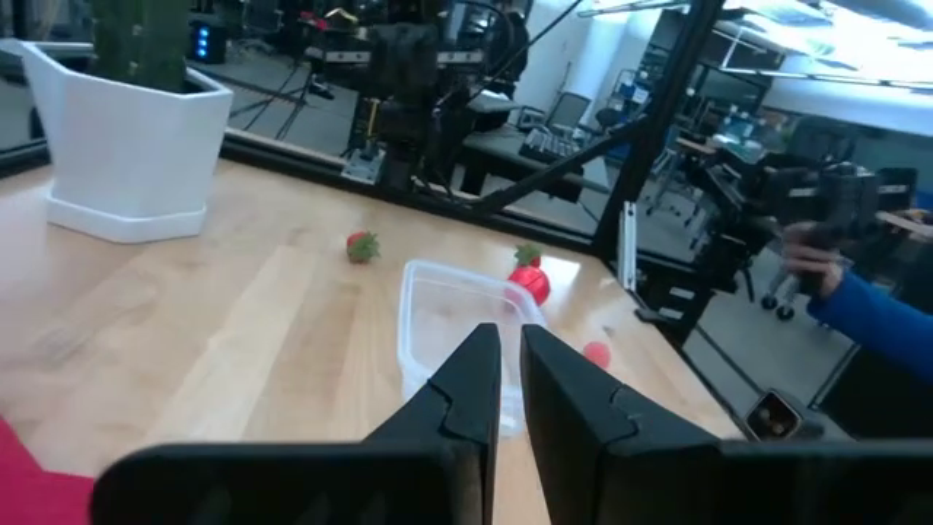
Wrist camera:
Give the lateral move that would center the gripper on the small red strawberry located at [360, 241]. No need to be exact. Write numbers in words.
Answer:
Left by thirteen centimetres
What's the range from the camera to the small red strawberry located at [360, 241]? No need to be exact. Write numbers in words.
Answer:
Fifty centimetres
